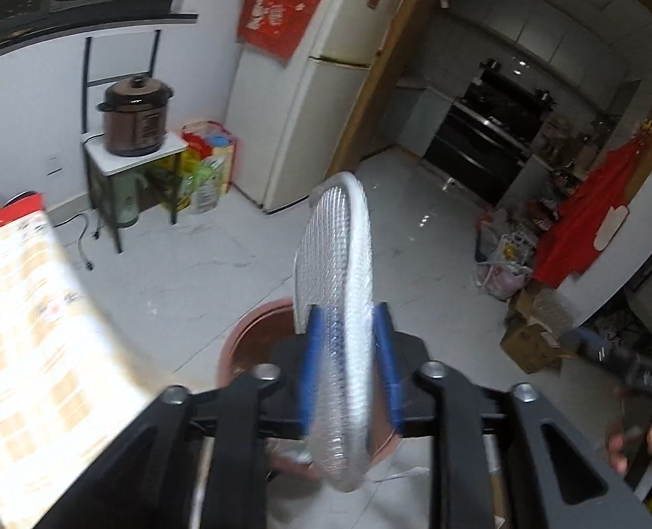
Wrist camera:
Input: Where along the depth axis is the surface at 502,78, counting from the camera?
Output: I'd say 91.1 inches.
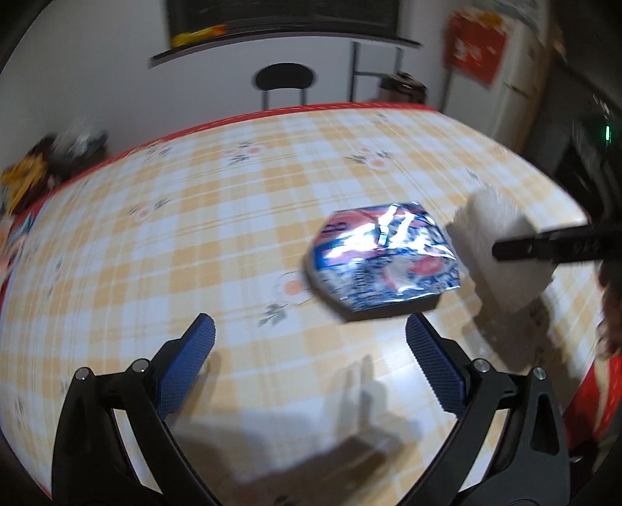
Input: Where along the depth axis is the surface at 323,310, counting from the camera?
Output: I'd say 7.0 inches.
